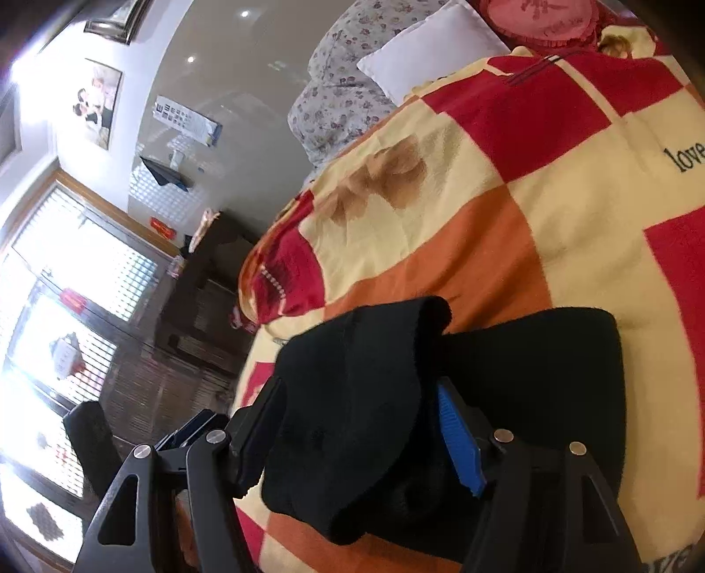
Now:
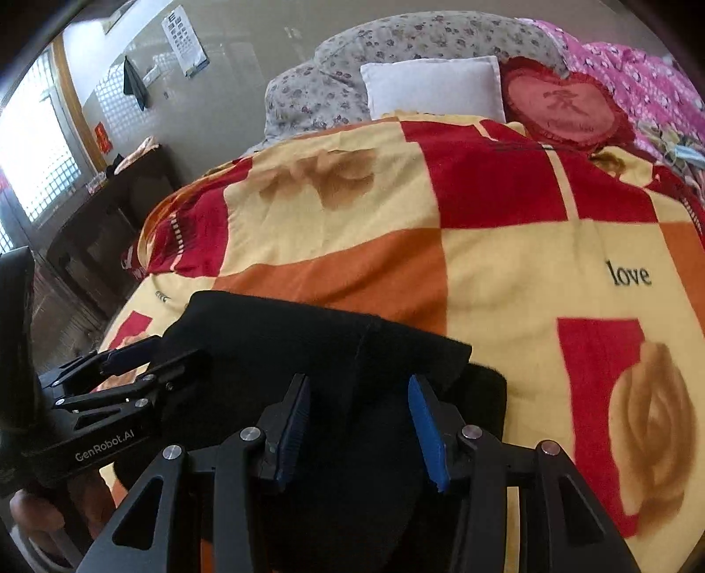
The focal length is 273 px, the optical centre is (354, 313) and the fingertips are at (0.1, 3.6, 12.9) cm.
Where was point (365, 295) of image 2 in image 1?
[464, 273]
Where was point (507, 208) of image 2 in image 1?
[553, 136]
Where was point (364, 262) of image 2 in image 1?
[452, 243]
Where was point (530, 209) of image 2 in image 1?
[574, 128]
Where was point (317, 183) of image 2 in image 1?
[378, 189]
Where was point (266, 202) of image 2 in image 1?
[341, 224]
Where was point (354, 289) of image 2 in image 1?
[453, 271]
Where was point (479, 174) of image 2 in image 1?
[513, 115]
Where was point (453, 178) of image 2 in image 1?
[492, 131]
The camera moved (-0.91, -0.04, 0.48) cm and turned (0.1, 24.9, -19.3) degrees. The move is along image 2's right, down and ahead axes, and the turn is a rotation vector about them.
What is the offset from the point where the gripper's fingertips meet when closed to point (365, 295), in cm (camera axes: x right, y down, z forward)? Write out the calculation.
Match in image 1: (464, 273)
Lens distortion: too large to triangulate
Depth by eye ≈ 20.9 cm
Right of the camera = (x - centre x) × depth / focal length = (365 - 354) × 20.9 / 273 = 0.8 cm
Down from the camera = (y - centre y) × depth / focal length = (295 - 313) × 20.9 / 273 = -1.4 cm
From the fingertips = (right, down, depth) - fingertips = (0.8, -1.4, 20.9) - (0.1, 3.6, 12.9) = (0.7, -5.0, 8.0) cm
Between the fingers? no
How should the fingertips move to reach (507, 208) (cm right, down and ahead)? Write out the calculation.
Match in image 1: (553, 136)
Lens distortion: too large to triangulate
Depth by eye ≈ 20.2 cm
Right of the camera ≈ 13.6 cm
Down from the camera ≈ -9.3 cm
From the fingertips = (right, down, depth) - fingertips = (13.6, -9.3, 20.2) - (0.1, 3.6, 12.9) = (13.5, -12.9, 7.3) cm
Between the fingers? no
